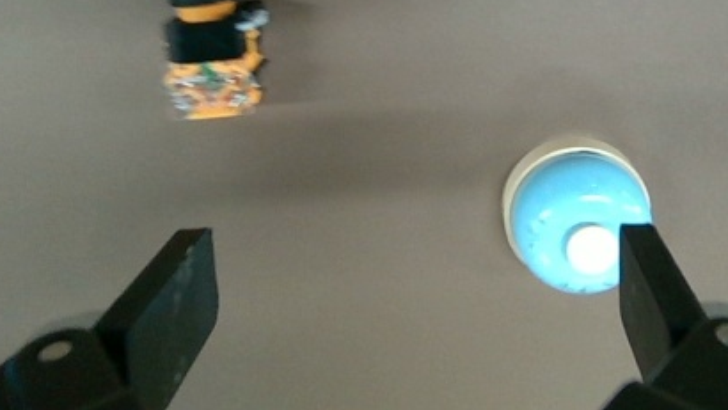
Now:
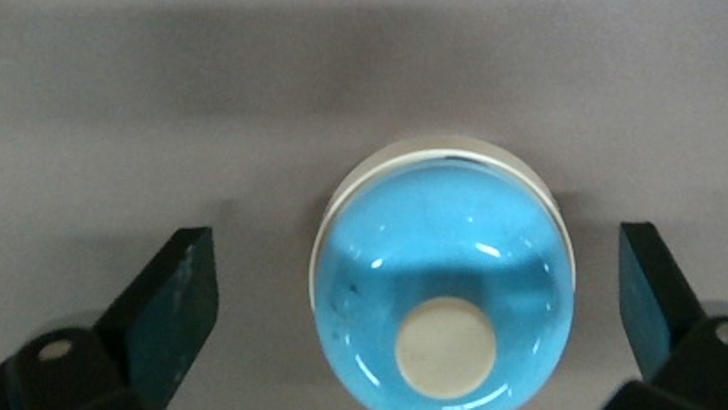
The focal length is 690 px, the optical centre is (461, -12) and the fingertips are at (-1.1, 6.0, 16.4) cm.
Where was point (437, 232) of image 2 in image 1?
[581, 192]
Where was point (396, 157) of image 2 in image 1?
[553, 151]
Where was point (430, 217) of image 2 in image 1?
[574, 184]
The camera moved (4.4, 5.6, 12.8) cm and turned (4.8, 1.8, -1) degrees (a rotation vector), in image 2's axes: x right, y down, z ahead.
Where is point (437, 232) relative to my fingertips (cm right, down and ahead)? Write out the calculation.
Same point in image 1: (581, 192)
Lens distortion: small
Without the rotation = (581, 192) rotated by (-4.8, -1.8, 1) degrees = (558, 257)
Parallax in x = 558 - 437 = 121 px
Pixels from centre = 558 - 461 = 97 px
Depth = (focal length · move right - pixels from centre · move ahead) / parallax = (690 · 4.4 - 97 · 12.8) / 121 = (3036 - 1241.6) / 121 = 1794.4 / 121 = 14.8 cm
Right of the camera = (x - centre x) · depth / focal length = (437 - 461) · 14.8 / 690 = -0.5 cm
Down from the camera = (y - centre y) · depth / focal length = (232 - (-12)) · 14.8 / 690 = 5.2 cm
Offset = (right, down, depth) - fingertips = (-0.5, 5.2, 14.8) - (-1.1, 6.0, 16.4) = (0.6, -0.8, -1.6) cm
Between the fingers? yes
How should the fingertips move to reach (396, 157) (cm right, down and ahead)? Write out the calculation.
Same point in image 1: (553, 151)
Lens distortion: small
Without the rotation = (553, 151) rotated by (-4.8, -1.8, 1) degrees = (530, 214)
Parallax in x = 530 - 396 = 134 px
Pixels from centre = 530 - 461 = 69 px
Depth = (focal length · move right - pixels from centre · move ahead) / parallax = (690 · 4.4 - 69 · 12.8) / 134 = (3036 - 883.2) / 134 = 2152.8 / 134 = 16.1 cm
Right of the camera = (x - centre x) · depth / focal length = (396 - 461) · 16.1 / 690 = -1.5 cm
Down from the camera = (y - centre y) · depth / focal length = (157 - (-12)) · 16.1 / 690 = 3.9 cm
Offset = (right, down, depth) - fingertips = (-1.5, 3.9, 16.1) - (-1.1, 6.0, 16.4) = (-0.4, -2.1, -0.3) cm
Between the fingers? no
